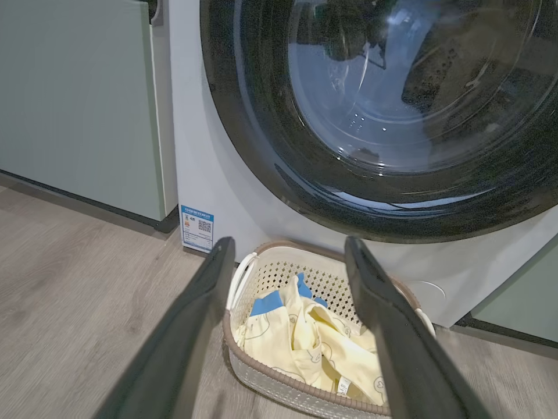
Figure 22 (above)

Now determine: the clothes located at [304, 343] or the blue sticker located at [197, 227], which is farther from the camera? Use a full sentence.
In terms of distance to the camera, between the clothes located at [304, 343] and the blue sticker located at [197, 227] the larger belongs to the blue sticker.
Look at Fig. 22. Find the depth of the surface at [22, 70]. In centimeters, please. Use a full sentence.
Measured from the camera, the surface at [22, 70] is 44.4 cm away.
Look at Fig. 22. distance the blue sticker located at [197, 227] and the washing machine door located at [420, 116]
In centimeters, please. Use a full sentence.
The distance from the blue sticker located at [197, 227] to the washing machine door located at [420, 116] is 43.8 cm.
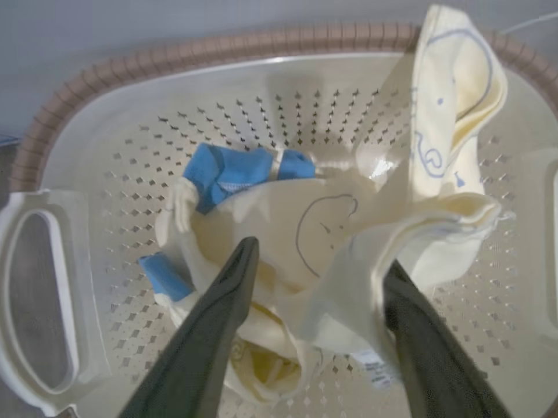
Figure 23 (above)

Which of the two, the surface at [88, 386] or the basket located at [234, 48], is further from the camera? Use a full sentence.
In terms of distance to the camera, between the surface at [88, 386] and the basket located at [234, 48] the larger belongs to the surface at [88, 386].
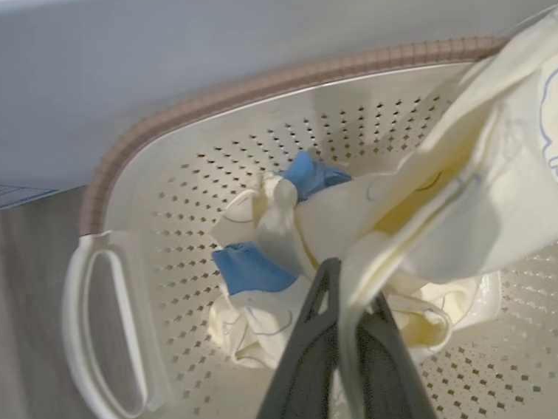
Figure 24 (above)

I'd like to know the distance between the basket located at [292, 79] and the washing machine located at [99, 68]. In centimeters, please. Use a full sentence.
Measured point to point, the basket located at [292, 79] and the washing machine located at [99, 68] are 9.6 cm apart.
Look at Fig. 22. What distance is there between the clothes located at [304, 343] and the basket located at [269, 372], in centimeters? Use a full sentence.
The distance from the clothes located at [304, 343] to the basket located at [269, 372] is 8.4 cm.
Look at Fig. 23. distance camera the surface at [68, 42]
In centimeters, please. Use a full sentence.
The photo places the surface at [68, 42] at a depth of 15.4 cm.
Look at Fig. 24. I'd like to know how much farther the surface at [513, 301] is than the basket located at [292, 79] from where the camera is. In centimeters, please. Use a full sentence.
How much farther the surface at [513, 301] is than the basket located at [292, 79] from the camera: 3.4 cm.
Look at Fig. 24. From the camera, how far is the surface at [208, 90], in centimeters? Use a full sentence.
The depth of the surface at [208, 90] is 22.6 cm.
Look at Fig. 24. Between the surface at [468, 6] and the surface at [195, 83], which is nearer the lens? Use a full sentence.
For the surface at [195, 83] versus the surface at [468, 6], closer to the camera is the surface at [468, 6].
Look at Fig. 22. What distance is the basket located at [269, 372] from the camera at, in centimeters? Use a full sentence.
The camera sees the basket located at [269, 372] at a depth of 34.3 cm.
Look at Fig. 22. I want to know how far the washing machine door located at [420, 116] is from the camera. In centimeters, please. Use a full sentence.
The range from the camera to the washing machine door located at [420, 116] is 36.1 cm.
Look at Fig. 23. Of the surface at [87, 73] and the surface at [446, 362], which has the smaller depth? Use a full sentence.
Looking at the surface at [87, 73] and the surface at [446, 362], the camera sits closer to the surface at [446, 362].
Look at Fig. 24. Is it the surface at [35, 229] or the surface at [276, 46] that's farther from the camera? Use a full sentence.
In terms of distance to the camera, between the surface at [35, 229] and the surface at [276, 46] the larger belongs to the surface at [35, 229].
